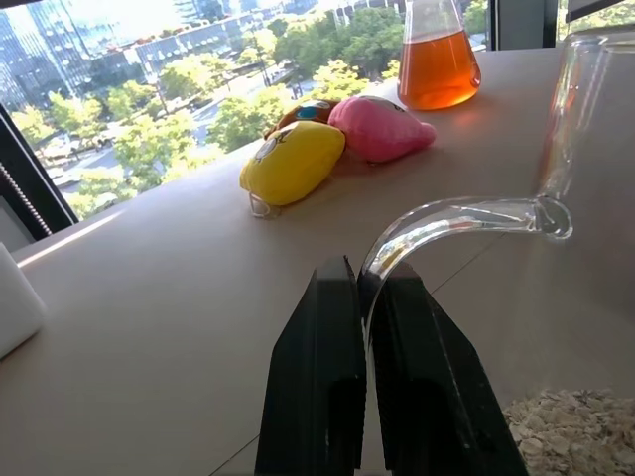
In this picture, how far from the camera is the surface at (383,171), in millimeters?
I'd say 352 mm.

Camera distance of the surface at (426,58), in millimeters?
That's 419 mm.

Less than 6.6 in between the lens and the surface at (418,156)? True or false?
False

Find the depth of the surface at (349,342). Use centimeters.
It's 6.6 cm away.

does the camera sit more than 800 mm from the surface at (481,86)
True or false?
False

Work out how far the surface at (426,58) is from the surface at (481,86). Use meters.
Best guess: 0.116 m.

